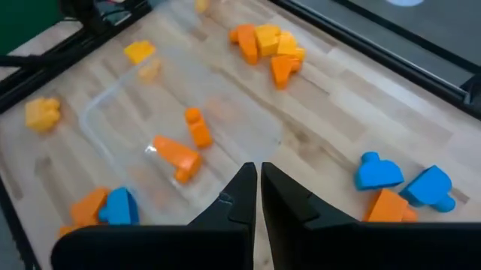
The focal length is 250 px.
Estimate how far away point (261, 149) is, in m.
0.458
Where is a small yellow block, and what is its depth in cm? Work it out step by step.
Position in the image: (140, 49)
Edges: (129, 58), (149, 43)
Apparent span = sqrt((149 - 129)^2 + (58 - 43)^2) = 25 px
Physical span ≈ 6.0 cm
Depth = focal length * physical span / apparent span = 250 * 6.0 / 25 = 60.0 cm
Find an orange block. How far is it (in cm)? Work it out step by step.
Position in the image: (194, 119)
Edges: (189, 108), (206, 146)
Apparent span = sqrt((206 - 189)^2 + (146 - 108)^2) = 42 px
Physical span ≈ 7.9 cm
Depth = focal length * physical span / apparent span = 250 * 7.9 / 42 = 47.0 cm
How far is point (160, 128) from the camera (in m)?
0.503
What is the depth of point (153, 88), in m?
0.551
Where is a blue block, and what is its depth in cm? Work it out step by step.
Position in the image: (378, 173)
Edges: (356, 172), (398, 167)
Apparent span = sqrt((398 - 356)^2 + (172 - 167)^2) = 42 px
Physical span ≈ 6.5 cm
Depth = focal length * physical span / apparent span = 250 * 6.5 / 42 = 38.7 cm
